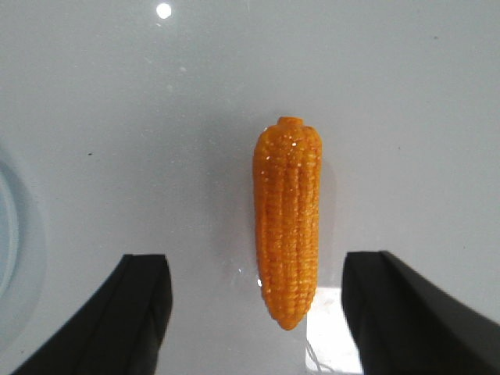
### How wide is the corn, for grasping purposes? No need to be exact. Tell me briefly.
Around 41 mm across.

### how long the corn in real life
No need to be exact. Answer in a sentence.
My estimate is 138 mm.

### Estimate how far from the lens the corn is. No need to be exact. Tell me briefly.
Somewhere near 244 mm.

